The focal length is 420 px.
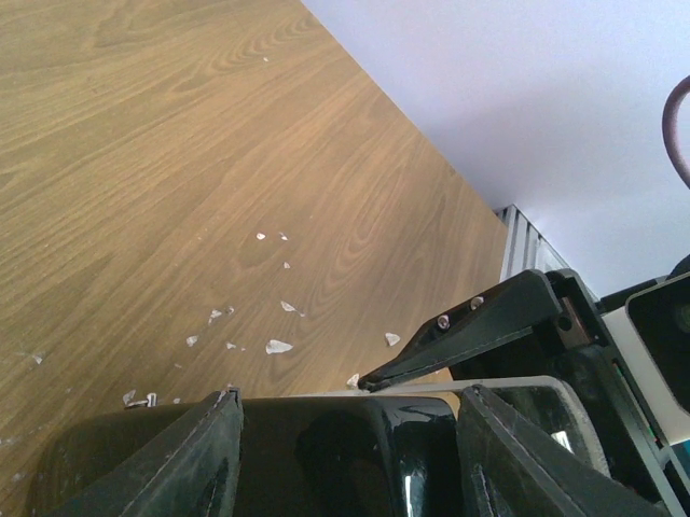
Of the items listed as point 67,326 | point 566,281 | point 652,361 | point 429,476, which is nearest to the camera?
point 429,476

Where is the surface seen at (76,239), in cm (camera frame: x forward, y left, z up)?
(25.3, 16.1, 1.4)

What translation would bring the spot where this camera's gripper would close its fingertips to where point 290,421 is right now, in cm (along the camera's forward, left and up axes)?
(0.5, 1.3, -0.4)

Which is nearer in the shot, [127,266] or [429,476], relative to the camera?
[429,476]

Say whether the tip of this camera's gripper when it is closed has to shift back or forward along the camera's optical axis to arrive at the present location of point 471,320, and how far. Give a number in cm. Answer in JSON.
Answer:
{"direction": "forward", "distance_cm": 5.2}

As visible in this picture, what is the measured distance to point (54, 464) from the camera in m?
0.197

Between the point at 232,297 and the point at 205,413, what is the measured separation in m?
0.230

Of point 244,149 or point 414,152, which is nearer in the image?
point 244,149

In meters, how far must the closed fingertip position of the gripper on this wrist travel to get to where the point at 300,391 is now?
0.219

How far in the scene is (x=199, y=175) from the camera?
331 millimetres

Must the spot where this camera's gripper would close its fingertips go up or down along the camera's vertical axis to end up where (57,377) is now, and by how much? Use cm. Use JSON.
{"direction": "down", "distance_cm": 2.6}

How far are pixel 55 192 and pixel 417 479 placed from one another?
0.273 metres

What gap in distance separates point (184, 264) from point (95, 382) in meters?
0.094

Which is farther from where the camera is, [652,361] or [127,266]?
[127,266]

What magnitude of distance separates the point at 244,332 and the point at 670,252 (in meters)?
0.670

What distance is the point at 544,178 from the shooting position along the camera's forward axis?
631 millimetres

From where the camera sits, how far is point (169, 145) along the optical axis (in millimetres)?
325

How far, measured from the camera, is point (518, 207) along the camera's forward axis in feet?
2.248

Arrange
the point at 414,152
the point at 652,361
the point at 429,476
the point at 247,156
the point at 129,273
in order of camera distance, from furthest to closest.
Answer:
the point at 414,152
the point at 247,156
the point at 129,273
the point at 652,361
the point at 429,476

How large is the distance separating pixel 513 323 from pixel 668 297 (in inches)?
2.13

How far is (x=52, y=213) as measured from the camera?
251 mm

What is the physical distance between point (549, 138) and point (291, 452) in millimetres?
616

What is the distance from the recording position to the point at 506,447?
6.6 cm

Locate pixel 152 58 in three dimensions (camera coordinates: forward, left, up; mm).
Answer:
(351, 160, 171)

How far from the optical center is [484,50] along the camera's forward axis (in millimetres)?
543

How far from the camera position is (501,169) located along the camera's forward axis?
25.39 inches

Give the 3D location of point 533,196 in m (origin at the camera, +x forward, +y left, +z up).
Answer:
(0.659, -0.297, 0.104)
